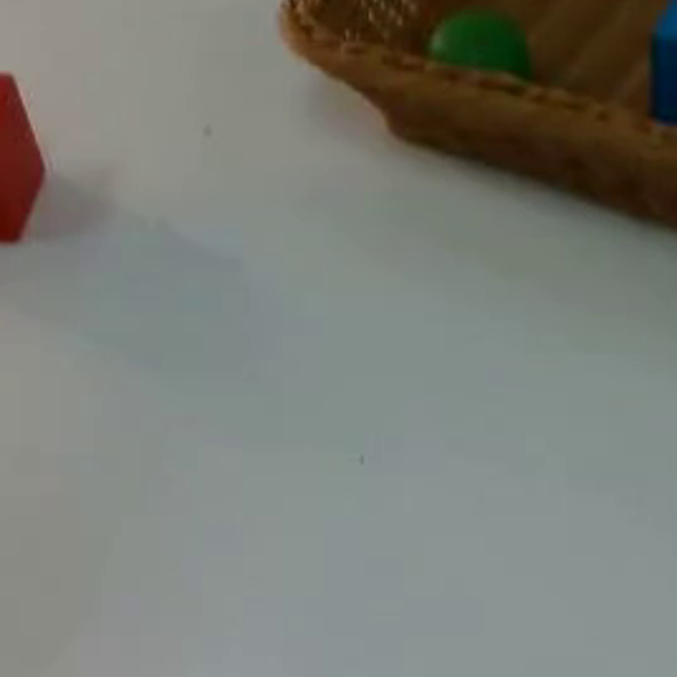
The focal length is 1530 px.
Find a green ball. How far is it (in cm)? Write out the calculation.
Location: (473, 39)
Opposite edges: (435, 31), (527, 49)
Apparent size = √((527 − 435)² + (49 − 31)²) = 94 px
Physical size ≈ 3.7 cm
Depth = focal length × physical size ÷ apparent size = 1530 × 3.7 ÷ 94 = 60.2 cm
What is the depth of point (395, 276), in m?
0.591
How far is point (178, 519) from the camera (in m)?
0.512
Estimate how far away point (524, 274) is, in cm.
59.0
